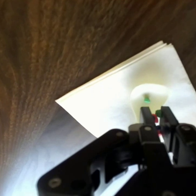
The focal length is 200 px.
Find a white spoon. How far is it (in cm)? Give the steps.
Position in the image: (150, 89)
Edges: (132, 108), (166, 86)
Span in pixels = √((166 − 132)² + (108 − 86)²) = 40 px
Physical span ≈ 4.2 cm
Distance from the camera = focal length × physical span / span in pixels = 200 × 4.2 / 40 = 21.0 cm
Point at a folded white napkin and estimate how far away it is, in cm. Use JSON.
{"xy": [103, 109], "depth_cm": 21.3}
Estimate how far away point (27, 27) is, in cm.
15.3
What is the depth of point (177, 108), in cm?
21.2
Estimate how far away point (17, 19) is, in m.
0.15
